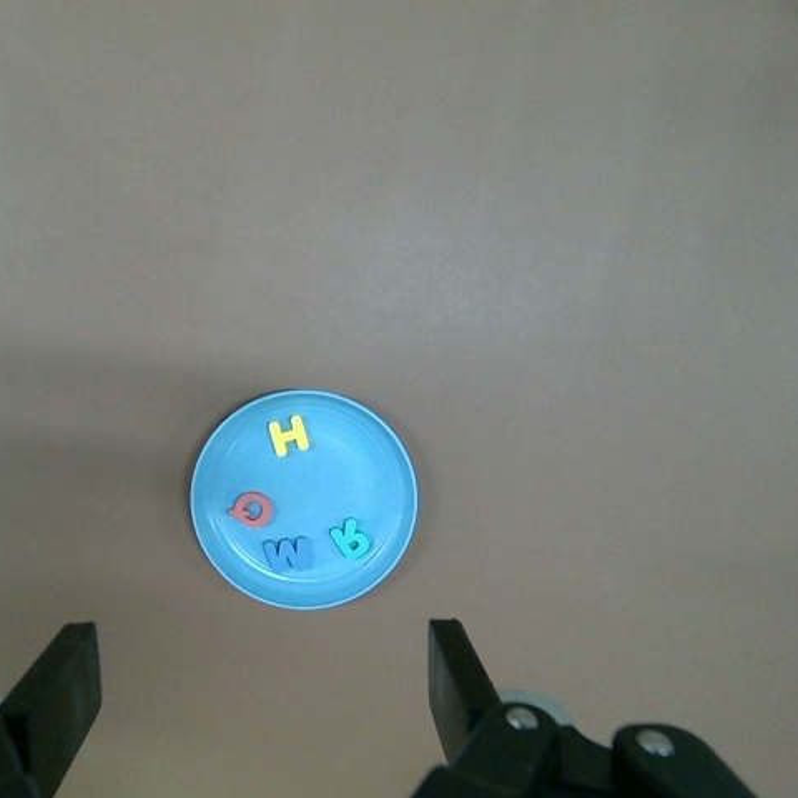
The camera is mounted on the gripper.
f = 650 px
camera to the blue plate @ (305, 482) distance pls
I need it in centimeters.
roughly 57.6 cm
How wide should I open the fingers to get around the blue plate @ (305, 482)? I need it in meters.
roughly 0.196 m
